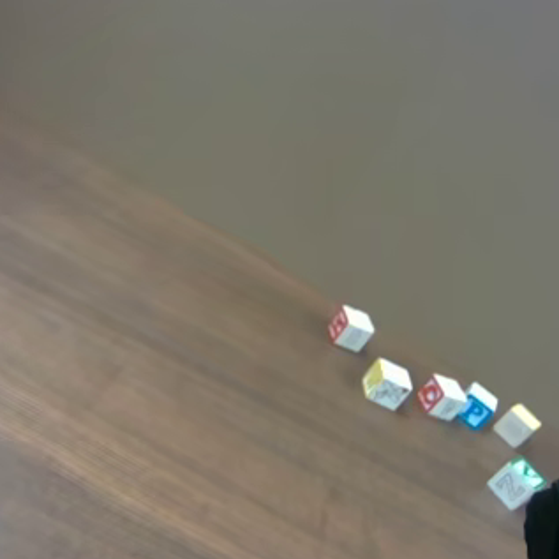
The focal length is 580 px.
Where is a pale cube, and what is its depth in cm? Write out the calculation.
Pixel: (387, 385)
Opposite edges: (367, 374), (408, 394)
Span in pixels = √((408 - 367)² + (394 - 374)²) = 46 px
Real span ≈ 4.0 cm
Distance from the camera = focal length · real span / span in pixels = 580 · 4.0 / 46 = 50.4 cm
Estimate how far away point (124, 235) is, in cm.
52.0
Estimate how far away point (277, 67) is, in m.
0.549
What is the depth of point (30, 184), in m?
0.511
